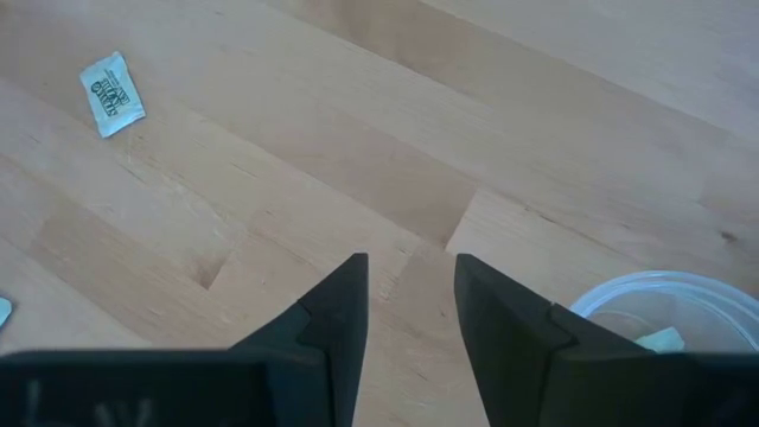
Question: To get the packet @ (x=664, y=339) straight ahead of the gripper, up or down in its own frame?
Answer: Down.

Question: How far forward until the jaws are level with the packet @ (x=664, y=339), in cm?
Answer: Approx. 6.9 cm.

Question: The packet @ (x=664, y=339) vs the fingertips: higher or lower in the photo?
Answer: Lower.

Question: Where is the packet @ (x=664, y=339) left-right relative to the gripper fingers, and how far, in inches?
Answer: Right: 5.5 in.

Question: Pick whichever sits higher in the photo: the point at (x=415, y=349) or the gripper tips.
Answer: The gripper tips.

